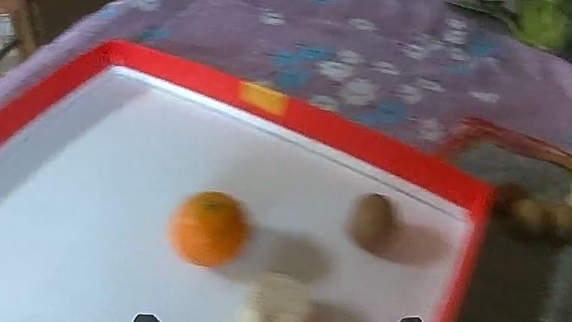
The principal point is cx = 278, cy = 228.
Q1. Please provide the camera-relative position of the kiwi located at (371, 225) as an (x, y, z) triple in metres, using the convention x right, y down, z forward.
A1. (0.042, 0.004, 0.201)

